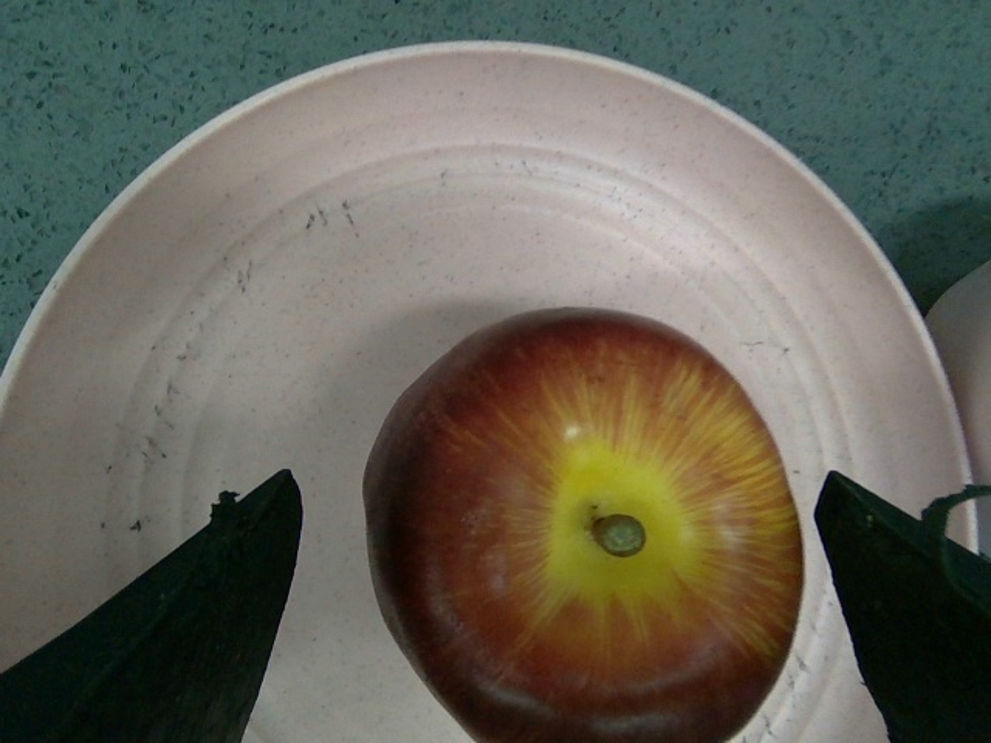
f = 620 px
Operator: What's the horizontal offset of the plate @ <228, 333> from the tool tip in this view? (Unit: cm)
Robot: Left 7.4 cm.
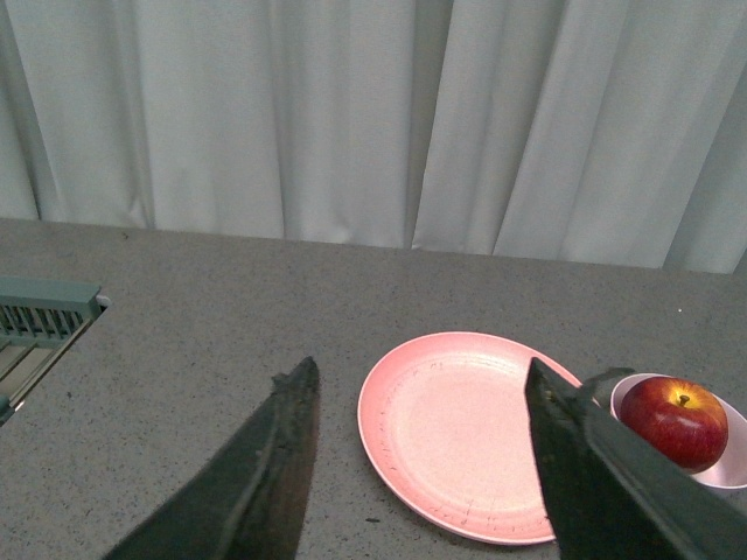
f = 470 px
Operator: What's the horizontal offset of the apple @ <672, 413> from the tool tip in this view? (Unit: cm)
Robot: Right 23.6 cm.
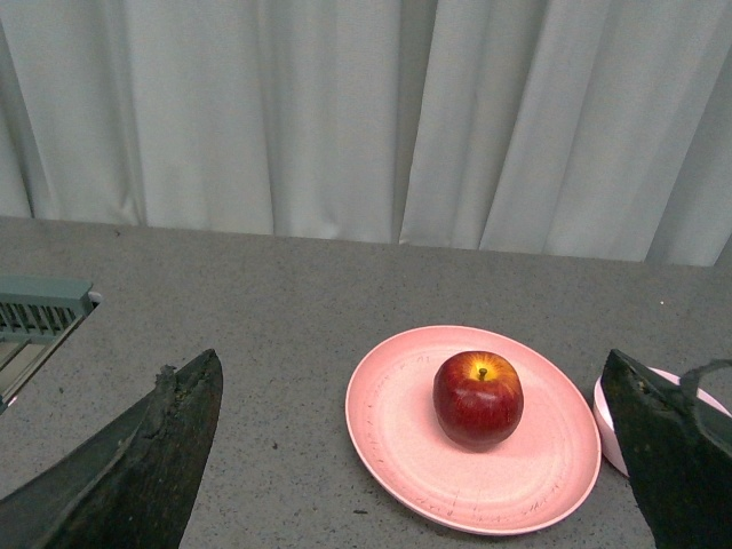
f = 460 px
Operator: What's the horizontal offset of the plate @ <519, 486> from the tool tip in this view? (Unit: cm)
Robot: Right 11.8 cm.
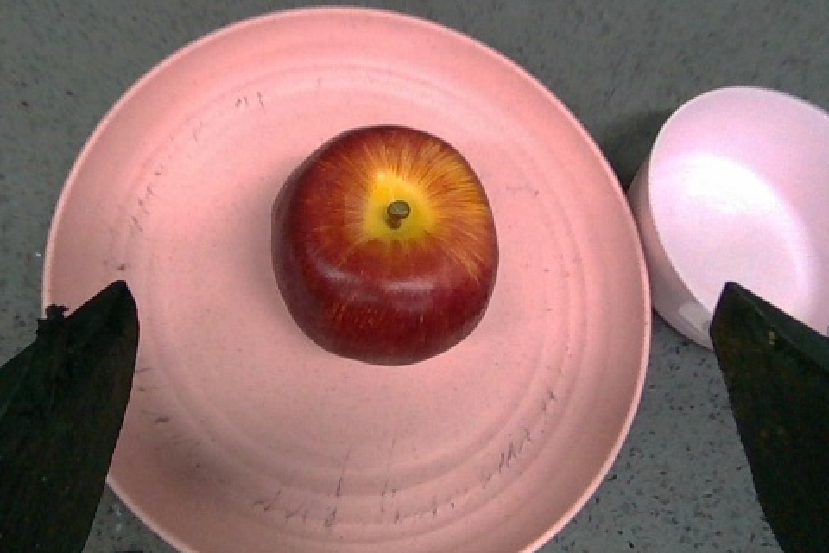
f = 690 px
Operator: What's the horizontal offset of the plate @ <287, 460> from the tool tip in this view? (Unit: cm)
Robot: Left 3.3 cm.
